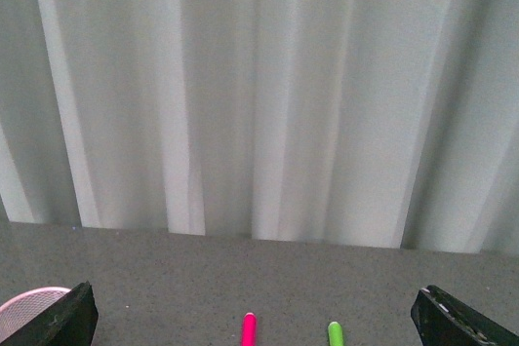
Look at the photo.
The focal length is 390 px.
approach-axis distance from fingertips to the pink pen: 226 millimetres
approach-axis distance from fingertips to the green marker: 224 millimetres
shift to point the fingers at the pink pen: right: 26 millimetres, down: 278 millimetres
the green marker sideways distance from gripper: right: 126 millimetres
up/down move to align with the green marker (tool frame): down: 277 millimetres
